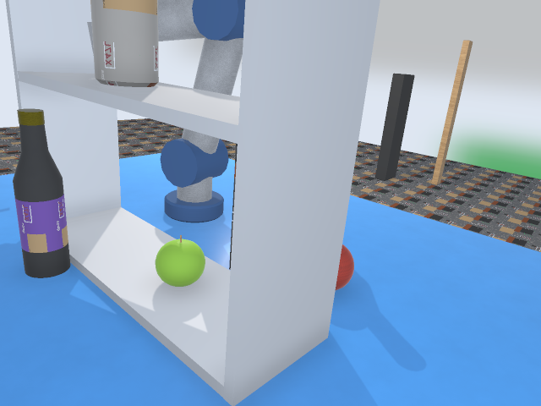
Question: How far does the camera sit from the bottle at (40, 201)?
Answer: 21.5in

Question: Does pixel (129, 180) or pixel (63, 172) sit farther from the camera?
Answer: pixel (129, 180)

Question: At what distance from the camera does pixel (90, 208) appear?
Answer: 30.6in

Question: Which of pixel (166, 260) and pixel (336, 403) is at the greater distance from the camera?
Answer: pixel (166, 260)

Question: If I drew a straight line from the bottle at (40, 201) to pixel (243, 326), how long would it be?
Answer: 13.8in

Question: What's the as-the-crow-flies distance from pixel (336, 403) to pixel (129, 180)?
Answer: 31.3in

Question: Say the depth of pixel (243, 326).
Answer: 14.6in

